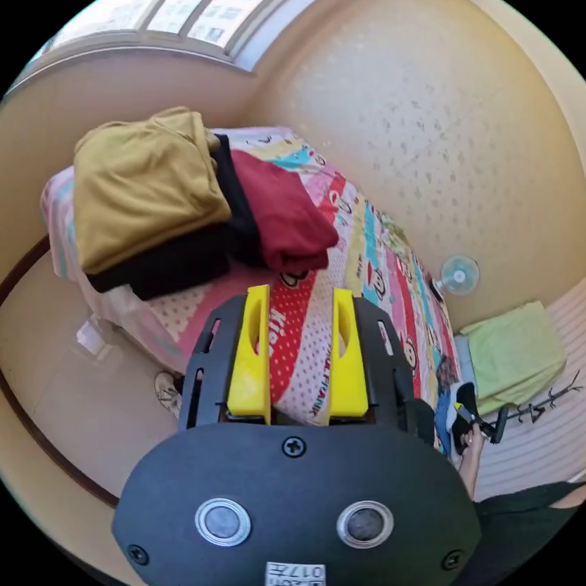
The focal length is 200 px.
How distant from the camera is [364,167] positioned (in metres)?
1.29

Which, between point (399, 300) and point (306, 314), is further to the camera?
point (399, 300)

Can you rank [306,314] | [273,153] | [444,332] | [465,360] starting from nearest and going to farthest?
[306,314], [273,153], [444,332], [465,360]

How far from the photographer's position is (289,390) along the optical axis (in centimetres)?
37.4

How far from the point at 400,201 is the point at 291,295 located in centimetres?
143.5

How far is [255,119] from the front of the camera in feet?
4.04

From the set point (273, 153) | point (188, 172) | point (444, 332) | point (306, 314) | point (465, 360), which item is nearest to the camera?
point (188, 172)

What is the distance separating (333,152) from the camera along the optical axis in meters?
1.28

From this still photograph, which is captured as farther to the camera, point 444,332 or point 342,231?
point 444,332

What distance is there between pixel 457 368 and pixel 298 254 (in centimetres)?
144.4

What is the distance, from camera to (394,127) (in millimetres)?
1013

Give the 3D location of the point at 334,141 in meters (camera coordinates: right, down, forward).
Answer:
(0.300, -1.146, 1.227)

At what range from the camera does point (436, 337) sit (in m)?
1.04

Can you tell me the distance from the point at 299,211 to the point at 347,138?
1322mm

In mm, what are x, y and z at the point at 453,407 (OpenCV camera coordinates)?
(762, 554, 660)

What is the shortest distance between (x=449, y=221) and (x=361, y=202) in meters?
0.82

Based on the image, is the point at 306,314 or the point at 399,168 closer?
the point at 306,314

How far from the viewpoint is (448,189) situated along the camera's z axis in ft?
3.73

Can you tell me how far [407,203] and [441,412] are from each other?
1483 mm

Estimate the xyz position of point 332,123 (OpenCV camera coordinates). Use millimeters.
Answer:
(274, -1257, 1134)

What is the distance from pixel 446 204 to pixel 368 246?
99.9cm

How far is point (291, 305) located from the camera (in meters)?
0.49

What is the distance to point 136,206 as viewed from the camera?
15.9cm
